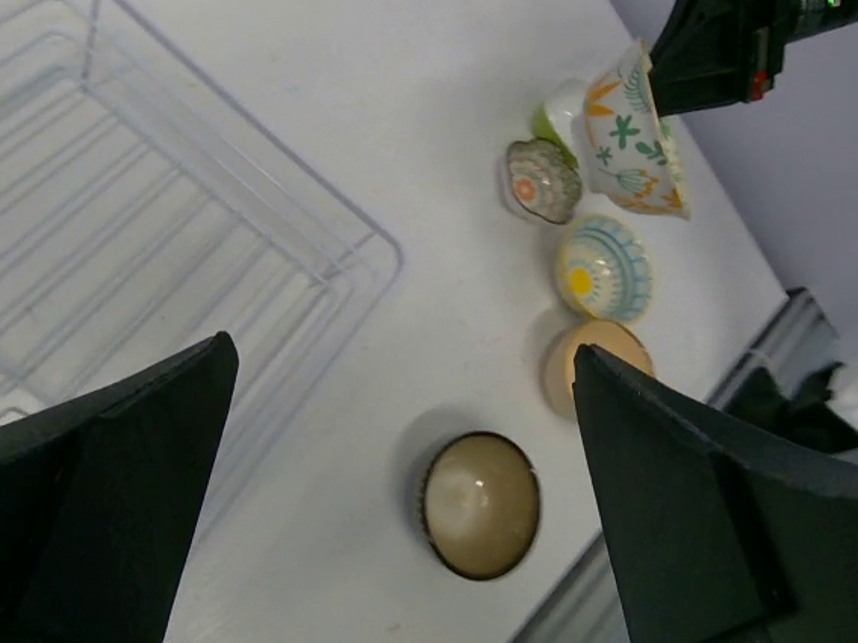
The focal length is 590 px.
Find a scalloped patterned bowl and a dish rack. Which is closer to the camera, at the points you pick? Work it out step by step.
Scalloped patterned bowl: pixel (634, 167), depth ≈ 35.9 cm
Dish rack: pixel (130, 218), depth ≈ 45.5 cm
Comparison: 35.9 < 45.5
Answer: scalloped patterned bowl
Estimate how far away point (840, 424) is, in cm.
59.7
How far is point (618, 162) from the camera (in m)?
0.368
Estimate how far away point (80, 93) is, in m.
0.462
